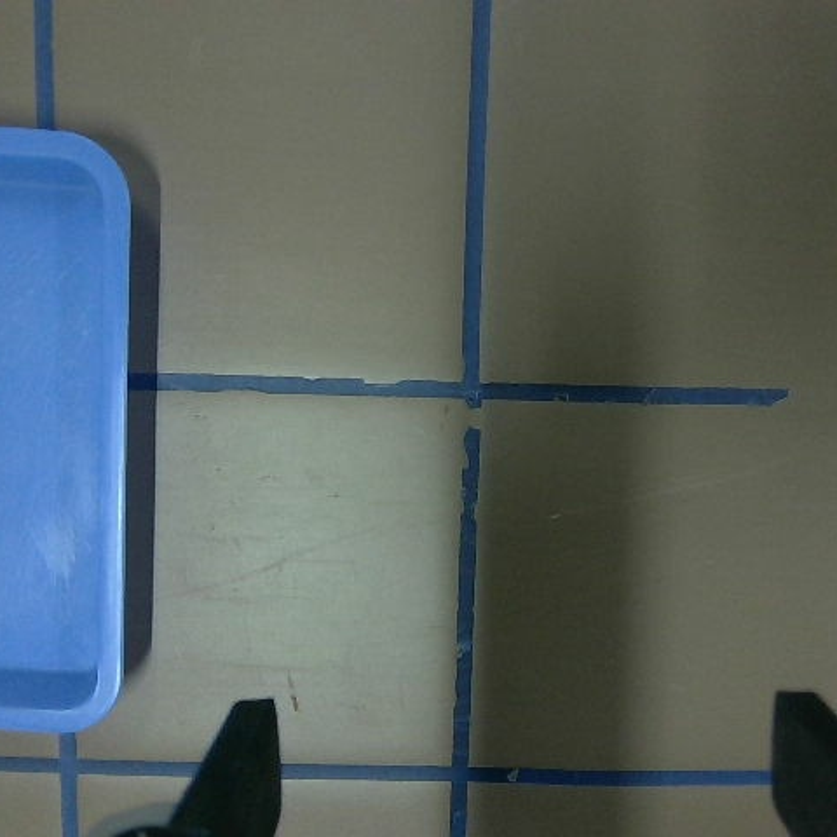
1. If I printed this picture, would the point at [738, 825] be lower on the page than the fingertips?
yes
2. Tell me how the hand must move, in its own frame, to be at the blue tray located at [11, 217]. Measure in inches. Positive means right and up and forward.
-10.3, +5.5, +12.0
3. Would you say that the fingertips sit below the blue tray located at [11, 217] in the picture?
yes
